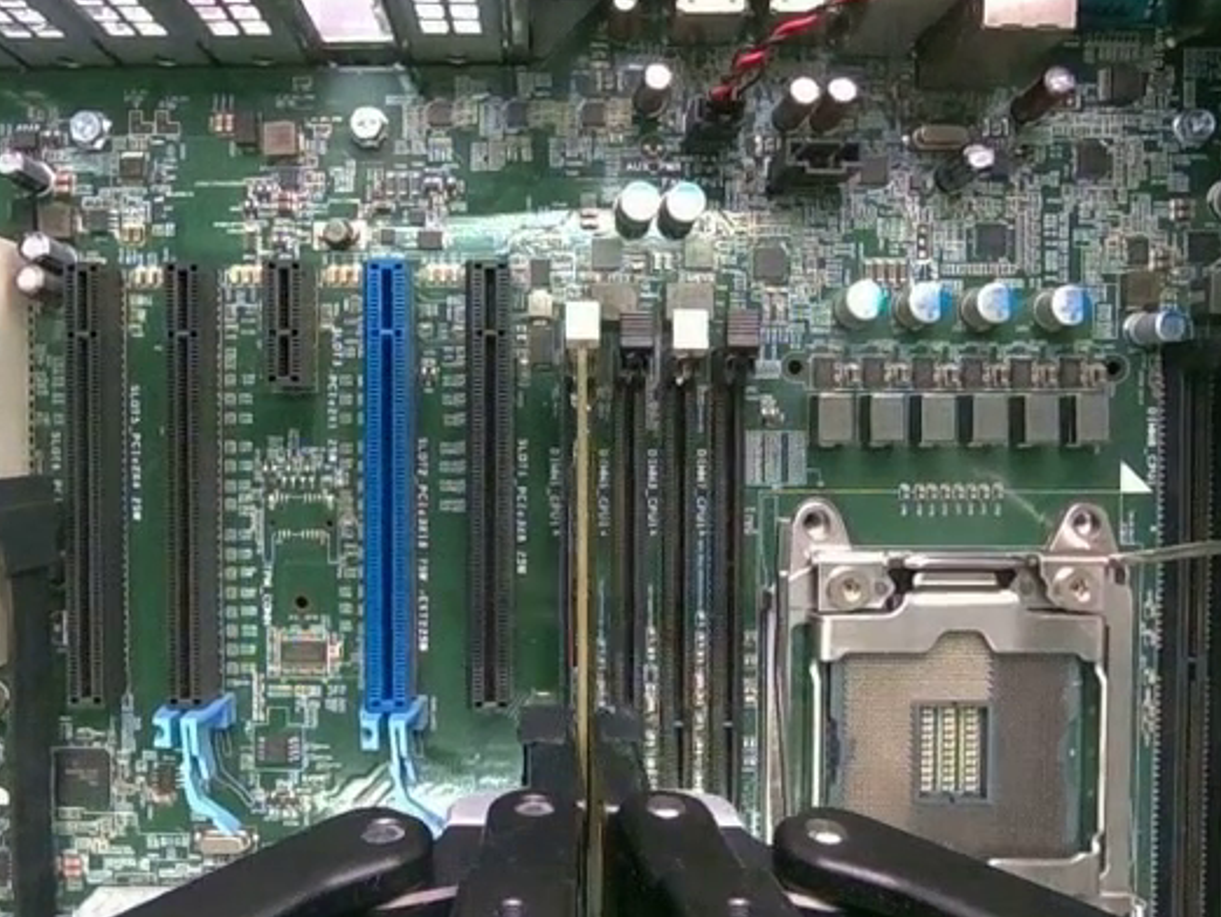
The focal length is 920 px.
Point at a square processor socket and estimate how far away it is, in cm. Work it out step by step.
Location: (960, 681)
Endpoints: (782, 703), (1133, 709)
Apparent size = √((1133 − 782)² + (709 − 703)²) = 351 px
Real size ≈ 7.3 cm
Depth = focal length × real size / apparent size = 920 × 7.3 / 351 = 19.1 cm
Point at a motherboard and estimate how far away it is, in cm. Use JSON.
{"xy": [450, 401], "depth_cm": 19.3}
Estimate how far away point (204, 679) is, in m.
0.189
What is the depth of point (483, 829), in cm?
10.4
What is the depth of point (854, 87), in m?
0.180
